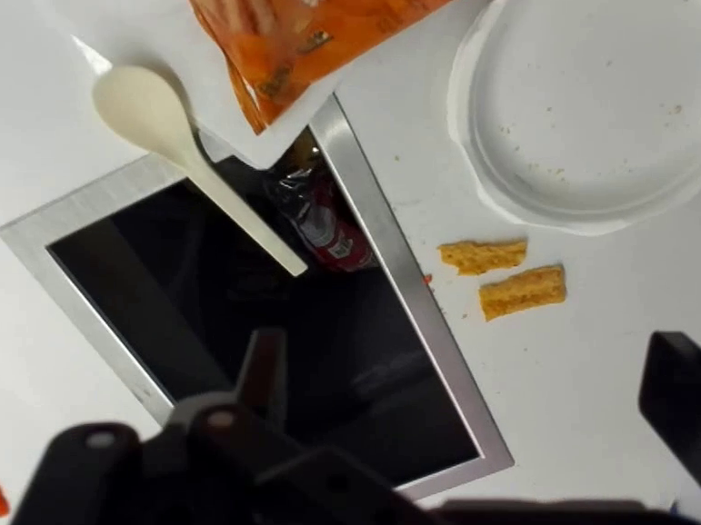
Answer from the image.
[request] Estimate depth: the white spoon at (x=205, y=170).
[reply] approximately 33.1 cm
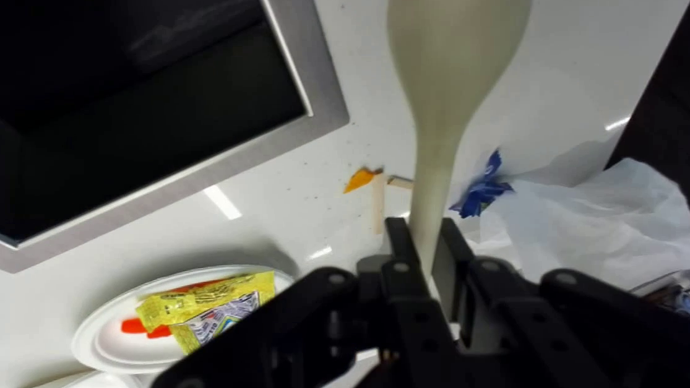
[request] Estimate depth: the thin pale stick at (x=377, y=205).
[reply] approximately 30.7 cm
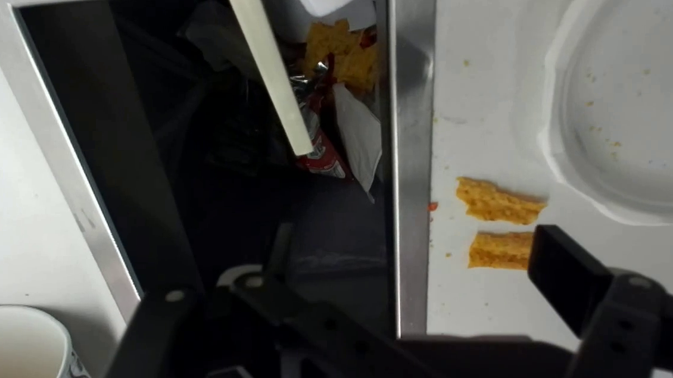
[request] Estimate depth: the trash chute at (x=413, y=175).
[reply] approximately 21.6 cm
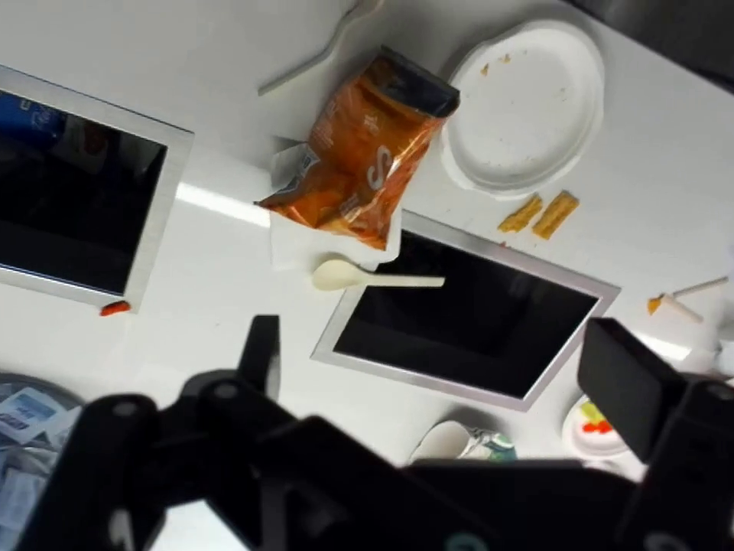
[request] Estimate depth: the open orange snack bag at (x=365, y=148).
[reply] approximately 41.2 cm
